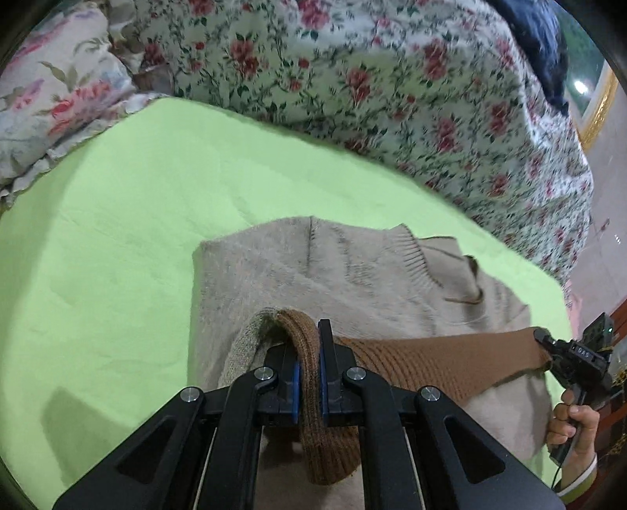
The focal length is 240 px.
depth from camera for the green sheet at x=118, y=220
(A) 7.5 centimetres
(B) 14.1 centimetres
(C) 4.0 centimetres
Answer: B
Given the brown ribbed hem at x=431, y=361 and point x=328, y=342, return the one closer to the camera.
(A) the brown ribbed hem at x=431, y=361
(B) point x=328, y=342
Answer: B
In this image, is the floral quilt at x=353, y=79 over 14 centimetres away from the camera?
(A) Yes
(B) No
Answer: A
Distance of the beige sweater at x=333, y=283 from the lens?
(A) 25.8 centimetres
(B) 37.6 centimetres
(C) 17.7 centimetres
(D) 12.2 centimetres
Answer: C
What distance separates the collar at x=415, y=251 from the camera?
(A) 12.5 centimetres
(B) 22.0 centimetres
(C) 7.1 centimetres
Answer: B
Work out how far point x=447, y=78 is from the camera's viewpoint.
(A) 28.2 centimetres
(B) 19.4 centimetres
Answer: B
How far from the camera would you say point x=392, y=250 is?
(A) 10.7 centimetres
(B) 21.2 centimetres
Answer: B
Measure the green sheet at x=118, y=220 to the floral quilt at x=353, y=79, straight line.
(A) 122.9 centimetres
(B) 57.9 centimetres
(C) 260.8 centimetres
(D) 27.3 centimetres
Answer: D
